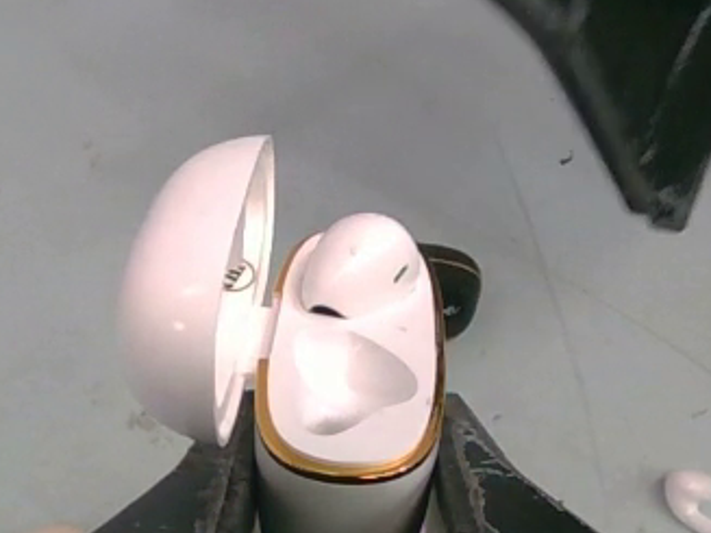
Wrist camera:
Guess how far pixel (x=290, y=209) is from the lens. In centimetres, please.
45.9cm
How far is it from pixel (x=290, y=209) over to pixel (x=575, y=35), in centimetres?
21.5cm
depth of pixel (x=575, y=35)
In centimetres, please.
27.0cm
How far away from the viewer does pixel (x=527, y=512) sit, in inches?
3.7in
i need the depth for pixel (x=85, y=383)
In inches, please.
15.4in
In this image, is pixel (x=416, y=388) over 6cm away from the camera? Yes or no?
yes
